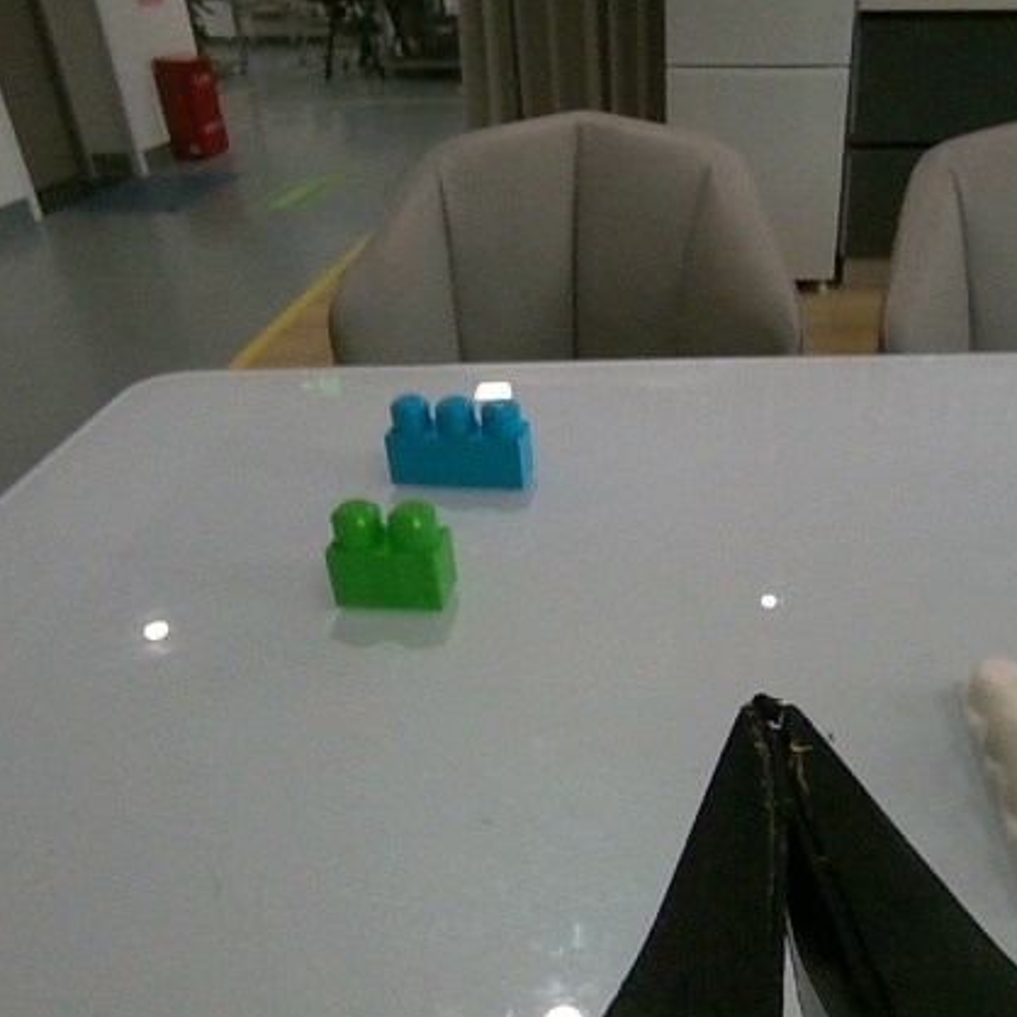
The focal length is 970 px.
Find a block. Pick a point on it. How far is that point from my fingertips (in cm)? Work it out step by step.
Where the fingertips would meet: pixel (741, 702), depth ≈ 10.2 cm
Block: pixel (444, 448), depth ≈ 66.3 cm
Forward = object depth − fingertip depth = 66.3 − 10.2 = 56.1 cm
Right of the fingertips ≈ -15.4 cm
Down from the fingertips ≈ -5.5 cm
Straight-line distance = √(forward² + right² + down²) = √(56.1² + (-15.4)² + (-5.5)²) = 58.4 cm
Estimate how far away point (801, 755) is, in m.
0.089
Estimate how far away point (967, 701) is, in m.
0.477
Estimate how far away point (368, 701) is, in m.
0.487
